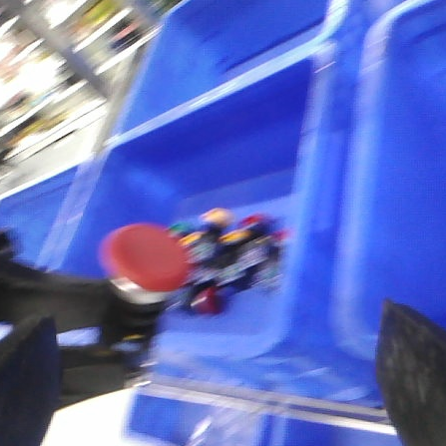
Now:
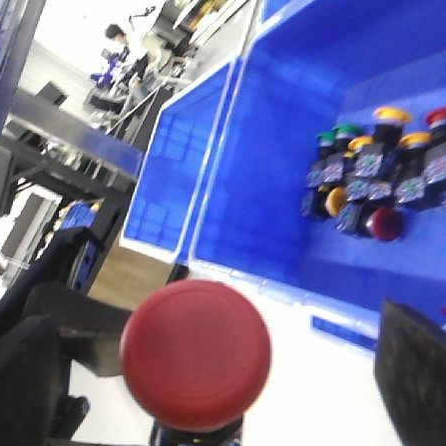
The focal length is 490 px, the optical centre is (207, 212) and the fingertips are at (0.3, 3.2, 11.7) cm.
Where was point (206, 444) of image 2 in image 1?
[140, 340]
